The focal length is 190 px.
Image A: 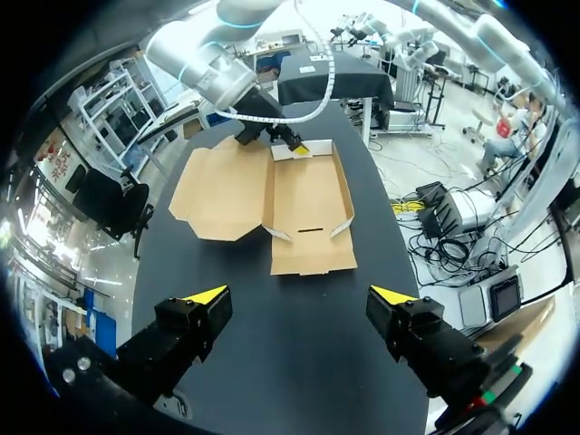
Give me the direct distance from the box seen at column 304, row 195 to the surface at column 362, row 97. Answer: 110.8 centimeters
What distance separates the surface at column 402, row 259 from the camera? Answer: 31.8 centimeters
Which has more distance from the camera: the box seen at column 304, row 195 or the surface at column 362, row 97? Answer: the surface at column 362, row 97
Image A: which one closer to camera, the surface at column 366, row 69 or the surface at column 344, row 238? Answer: the surface at column 344, row 238
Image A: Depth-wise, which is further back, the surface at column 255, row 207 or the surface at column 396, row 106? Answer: the surface at column 396, row 106
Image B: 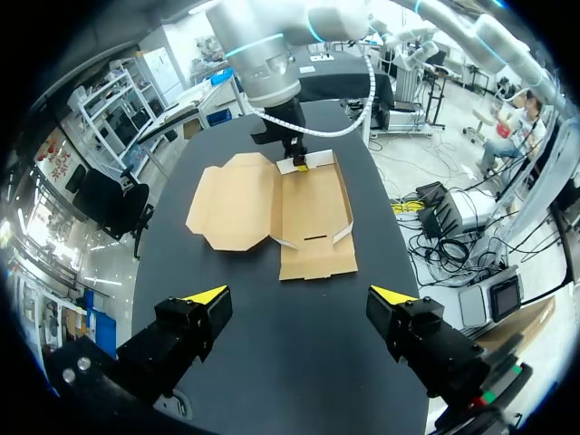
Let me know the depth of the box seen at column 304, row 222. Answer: 39.7 centimeters
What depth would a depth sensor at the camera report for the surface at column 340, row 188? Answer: 42.5 centimeters
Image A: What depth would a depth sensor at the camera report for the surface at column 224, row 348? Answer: 28.7 centimeters
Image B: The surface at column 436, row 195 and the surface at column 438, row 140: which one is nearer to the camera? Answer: the surface at column 436, row 195
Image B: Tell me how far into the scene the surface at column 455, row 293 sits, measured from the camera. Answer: 76.2 centimeters
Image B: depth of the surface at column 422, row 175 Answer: 131.0 centimeters
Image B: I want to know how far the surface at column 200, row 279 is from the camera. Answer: 36.9 centimeters
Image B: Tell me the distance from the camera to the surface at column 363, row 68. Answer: 94.3 centimeters
